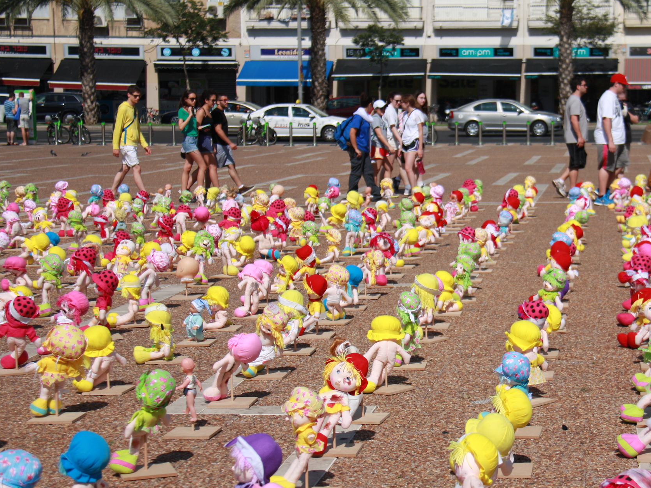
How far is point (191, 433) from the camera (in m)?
5.17
